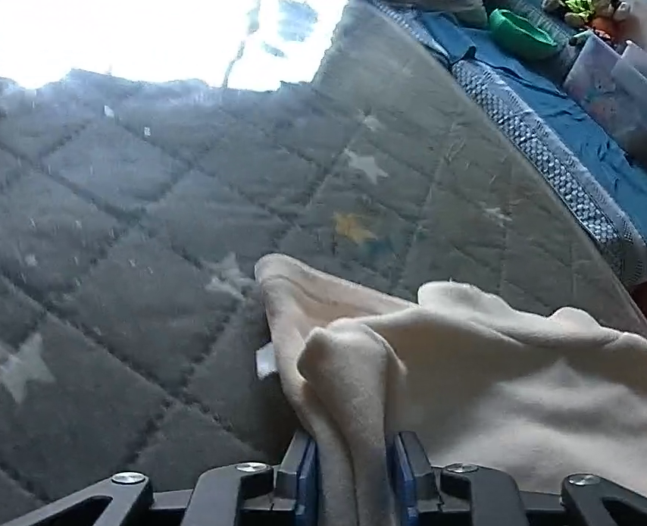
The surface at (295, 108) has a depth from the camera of 346 mm.
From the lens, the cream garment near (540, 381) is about 231 mm away.
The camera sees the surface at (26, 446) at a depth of 149 mm.
